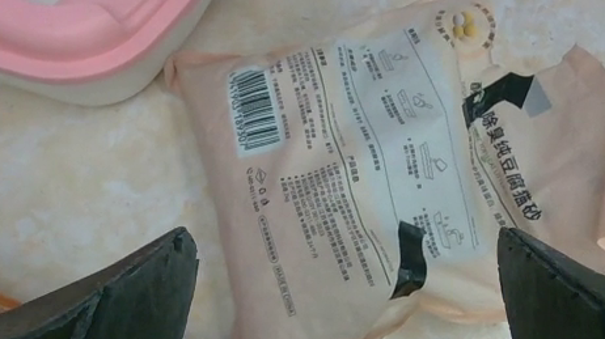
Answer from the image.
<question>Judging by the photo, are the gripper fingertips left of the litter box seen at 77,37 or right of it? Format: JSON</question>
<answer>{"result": "right"}</answer>
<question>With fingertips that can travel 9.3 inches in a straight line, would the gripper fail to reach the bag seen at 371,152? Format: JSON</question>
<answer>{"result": false}</answer>
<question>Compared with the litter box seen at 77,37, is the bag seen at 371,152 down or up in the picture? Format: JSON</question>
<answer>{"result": "down"}</answer>
